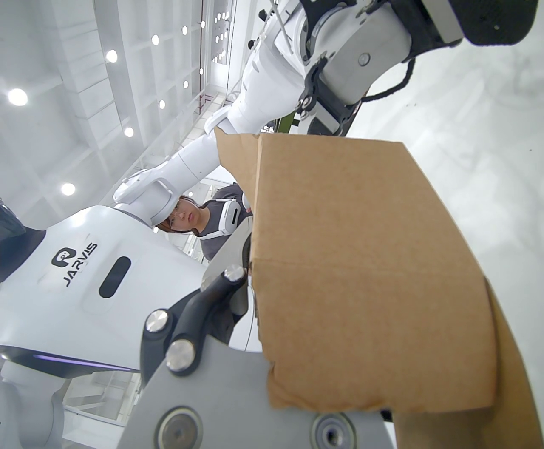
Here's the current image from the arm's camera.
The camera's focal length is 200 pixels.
Operator: Does the camera see the point at (79, 261) at a greater distance than the point at (114, 48)?
A) No
B) Yes
Robot: A
Operator: From this vantage point, how far off is the point at (269, 78)?
A) 11.3 cm
B) 29.7 cm
C) 7.0 cm
D) 18.4 cm
Robot: B
Operator: What distance separates the point at (114, 92) from the camera?
A) 189.9 cm
B) 415.1 cm
Robot: B
Operator: Hey, which is nearer the camera, the point at (367, 110) or the point at (426, 235)?
A) the point at (367, 110)
B) the point at (426, 235)
Robot: B
Operator: How far away from the viewer does the point at (84, 352) sit?
A) 27.2 cm
B) 114.2 cm
C) 234.0 cm
D) 55.7 cm
Robot: A
